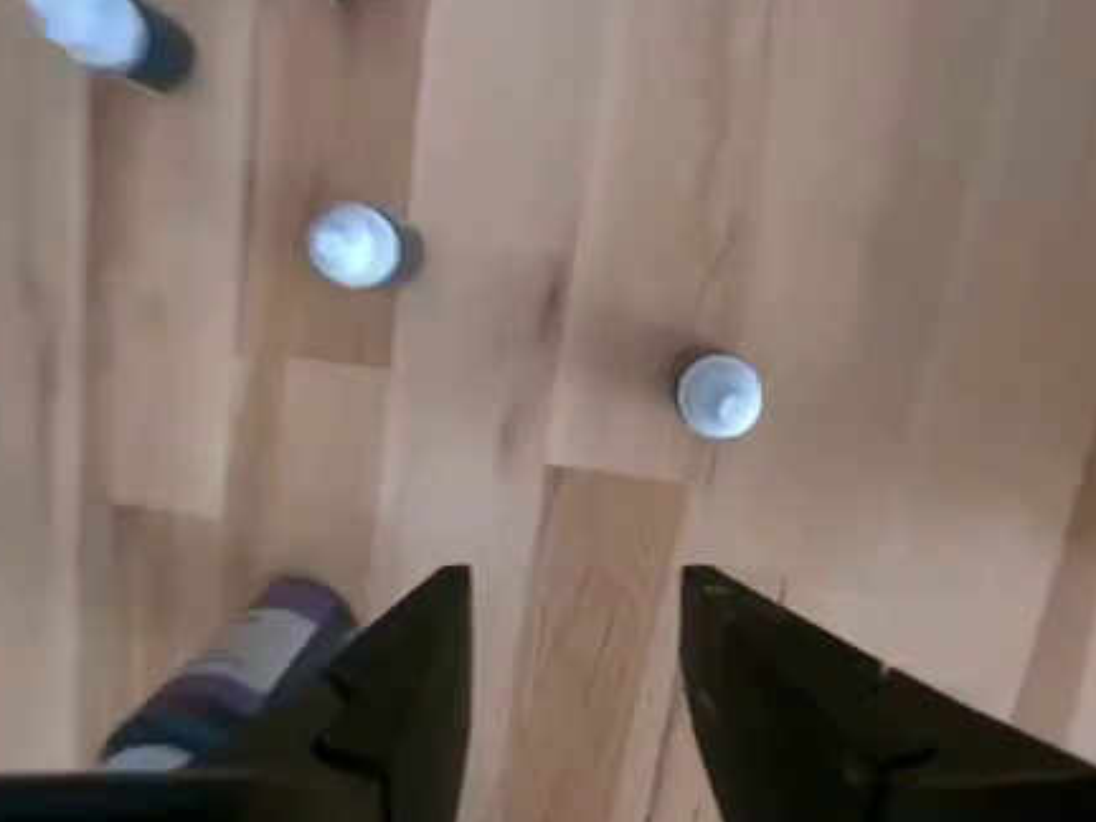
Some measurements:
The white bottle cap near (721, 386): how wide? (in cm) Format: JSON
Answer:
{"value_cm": 1.9}
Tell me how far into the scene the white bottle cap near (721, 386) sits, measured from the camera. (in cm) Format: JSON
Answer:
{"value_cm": 17.2}
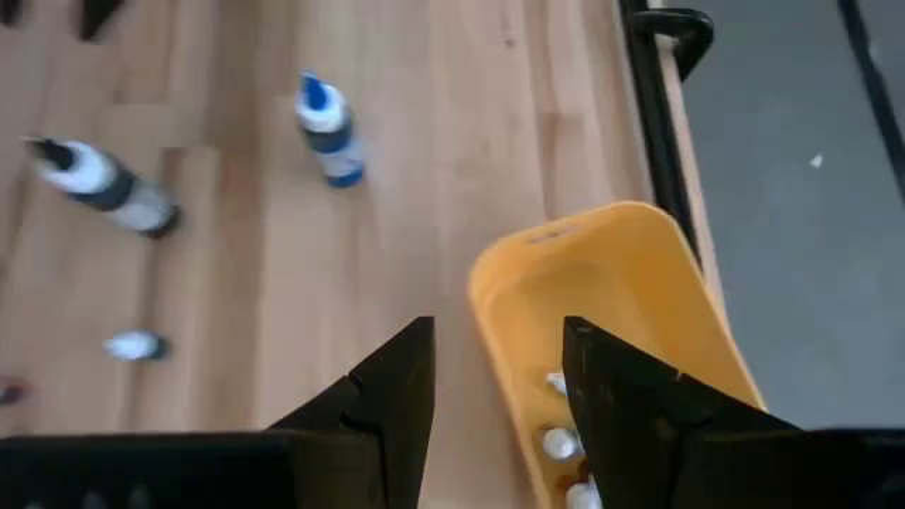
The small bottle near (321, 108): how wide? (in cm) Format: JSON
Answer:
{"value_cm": 3.1}
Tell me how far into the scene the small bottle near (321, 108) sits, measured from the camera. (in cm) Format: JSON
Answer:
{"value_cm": 27.9}
